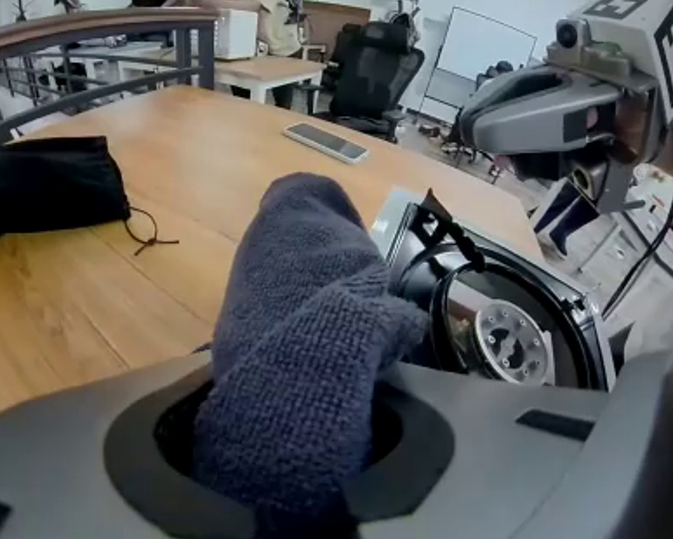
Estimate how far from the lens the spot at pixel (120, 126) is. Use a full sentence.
The spot at pixel (120, 126) lies at roughly 34.4 cm from the camera.

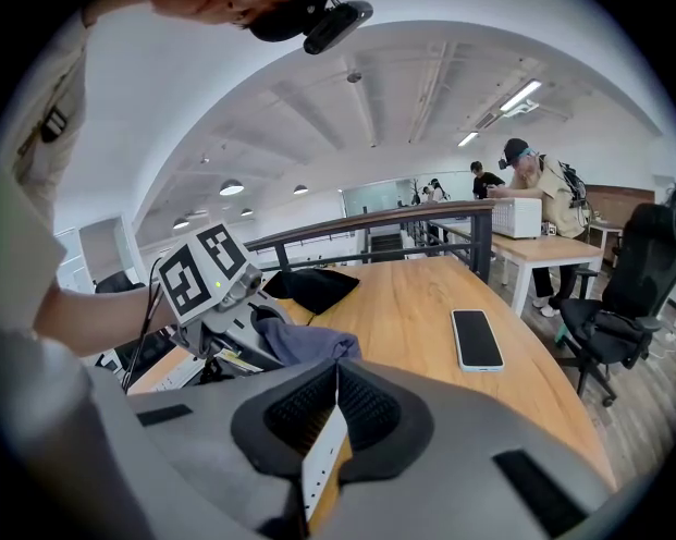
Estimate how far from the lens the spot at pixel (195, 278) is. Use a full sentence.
The spot at pixel (195, 278) lies at roughly 11.3 cm from the camera.

